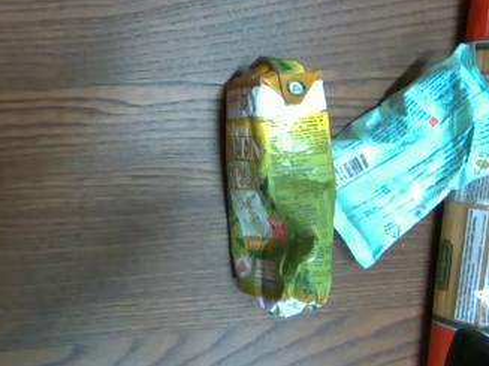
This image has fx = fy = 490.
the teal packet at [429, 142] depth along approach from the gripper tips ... 20.7 cm
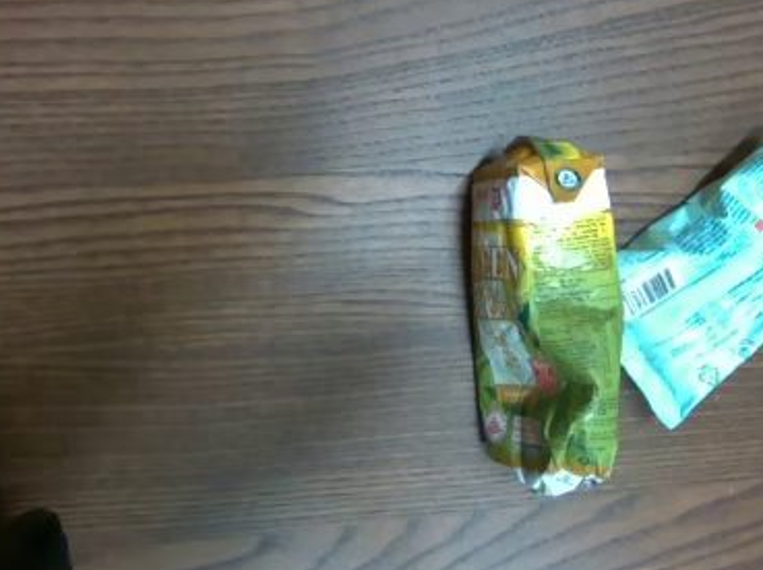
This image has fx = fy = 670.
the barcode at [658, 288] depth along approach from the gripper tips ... 19.8 cm
